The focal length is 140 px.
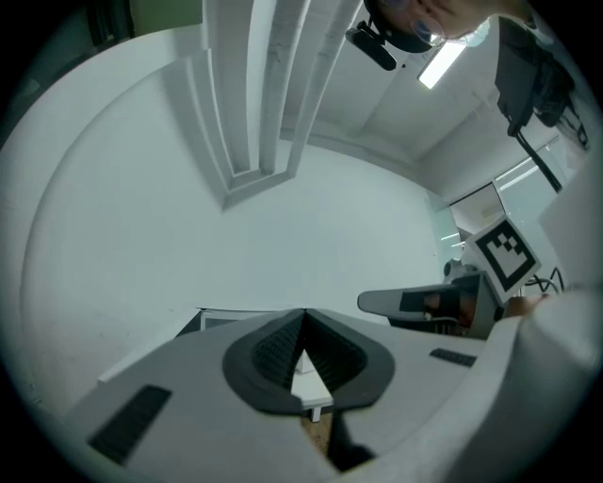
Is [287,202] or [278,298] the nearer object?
[278,298]

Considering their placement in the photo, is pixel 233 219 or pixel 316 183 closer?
pixel 233 219

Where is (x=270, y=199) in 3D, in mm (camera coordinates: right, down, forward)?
(-254, -333, 1119)

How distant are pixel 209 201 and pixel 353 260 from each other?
1.097 metres

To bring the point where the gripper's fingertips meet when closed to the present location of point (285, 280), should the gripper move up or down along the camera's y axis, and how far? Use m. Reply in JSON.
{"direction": "down", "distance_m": 0.215}

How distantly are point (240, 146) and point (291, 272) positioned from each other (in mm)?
1021

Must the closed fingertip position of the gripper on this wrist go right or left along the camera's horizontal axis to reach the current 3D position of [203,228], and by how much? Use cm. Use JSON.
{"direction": "left", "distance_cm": 58.7}

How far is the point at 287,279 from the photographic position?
925 millimetres

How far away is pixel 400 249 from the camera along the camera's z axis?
123.3cm

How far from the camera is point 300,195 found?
1.186 meters

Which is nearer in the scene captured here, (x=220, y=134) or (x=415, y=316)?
(x=415, y=316)

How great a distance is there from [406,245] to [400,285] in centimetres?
43.3

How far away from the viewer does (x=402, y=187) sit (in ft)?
5.366

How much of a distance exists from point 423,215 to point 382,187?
2.390ft

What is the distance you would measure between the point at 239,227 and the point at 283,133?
4.889ft

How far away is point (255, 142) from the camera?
1009 millimetres

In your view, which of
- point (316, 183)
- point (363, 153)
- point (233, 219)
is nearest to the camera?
point (233, 219)

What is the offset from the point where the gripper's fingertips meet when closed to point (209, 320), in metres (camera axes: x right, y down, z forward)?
(-0.276, 0.179, 0.229)

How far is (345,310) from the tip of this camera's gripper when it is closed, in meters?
0.971

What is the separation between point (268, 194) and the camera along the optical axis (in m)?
1.131

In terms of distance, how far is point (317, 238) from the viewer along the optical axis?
3.538 feet

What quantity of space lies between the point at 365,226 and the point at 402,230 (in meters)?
0.520

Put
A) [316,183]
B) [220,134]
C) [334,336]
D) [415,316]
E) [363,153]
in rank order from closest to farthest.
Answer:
[334,336], [415,316], [220,134], [316,183], [363,153]

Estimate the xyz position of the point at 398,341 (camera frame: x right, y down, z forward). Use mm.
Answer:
(48, 50, 54)

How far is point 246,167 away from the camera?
1.162 meters

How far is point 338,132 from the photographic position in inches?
77.79

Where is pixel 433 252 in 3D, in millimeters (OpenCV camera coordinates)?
(1615, 148, 1374)
